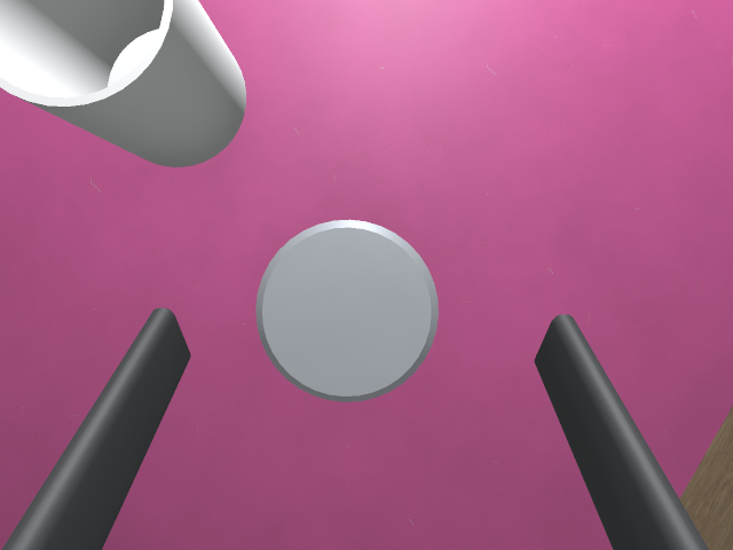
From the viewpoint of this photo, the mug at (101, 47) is 19.2 cm away.
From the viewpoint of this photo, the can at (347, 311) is 17.5 cm away.
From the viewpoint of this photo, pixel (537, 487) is 21.2 cm away.
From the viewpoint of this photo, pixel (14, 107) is 20.8 cm away.
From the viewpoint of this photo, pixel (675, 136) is 20.9 cm away.
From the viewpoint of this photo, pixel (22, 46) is 15.3 cm away.
